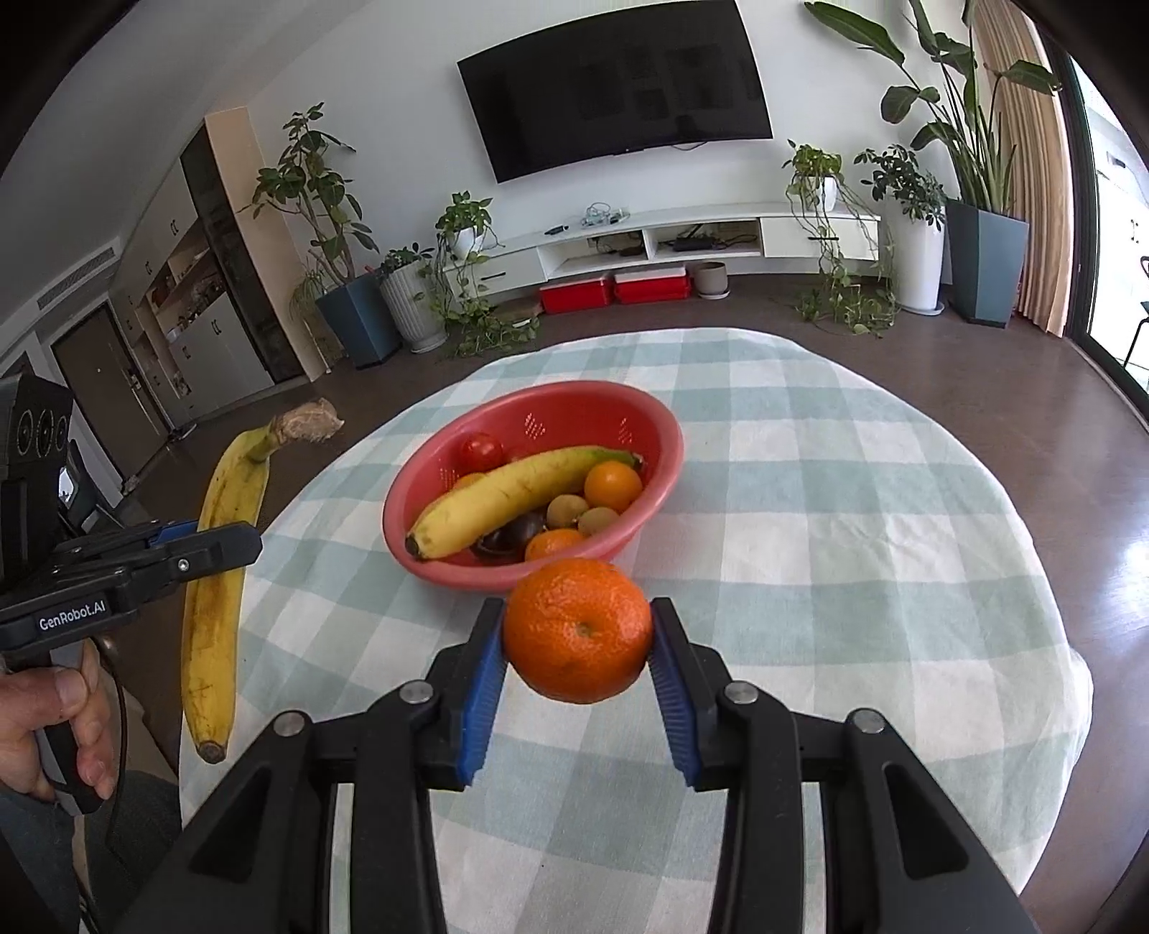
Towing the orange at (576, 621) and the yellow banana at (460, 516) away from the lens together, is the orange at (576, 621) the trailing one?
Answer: Yes.
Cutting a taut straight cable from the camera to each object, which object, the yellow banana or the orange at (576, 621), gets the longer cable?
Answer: The yellow banana.
